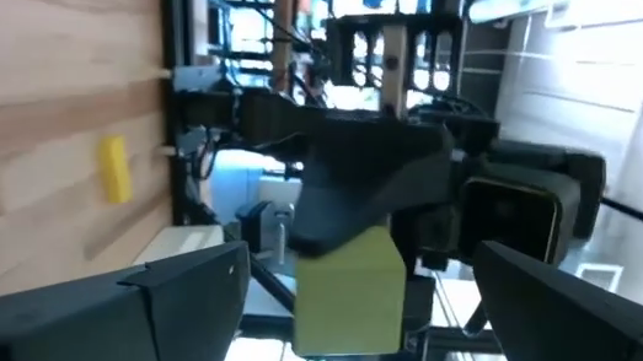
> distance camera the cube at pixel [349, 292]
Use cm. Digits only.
11.1
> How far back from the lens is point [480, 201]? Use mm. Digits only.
183
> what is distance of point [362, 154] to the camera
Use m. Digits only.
0.161
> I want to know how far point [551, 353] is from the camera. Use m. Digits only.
0.075
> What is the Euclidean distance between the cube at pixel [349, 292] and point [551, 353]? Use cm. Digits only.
5.1
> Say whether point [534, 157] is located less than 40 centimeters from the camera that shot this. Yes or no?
Yes
